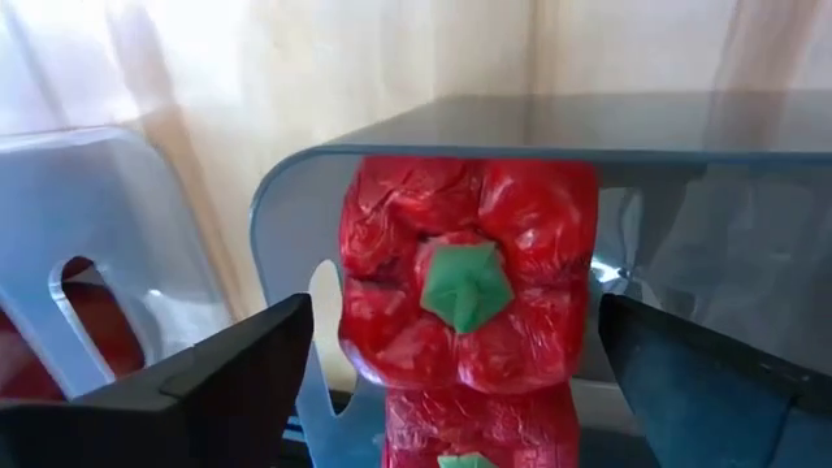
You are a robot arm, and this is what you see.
The red pepper seen at [462, 289] has a depth from the camera of 90 mm.
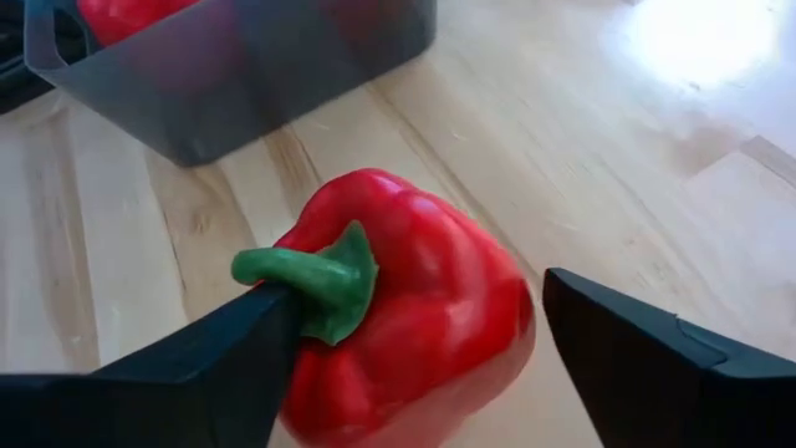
The grey basket seen at [238, 75] has a depth from the camera of 187 mm.
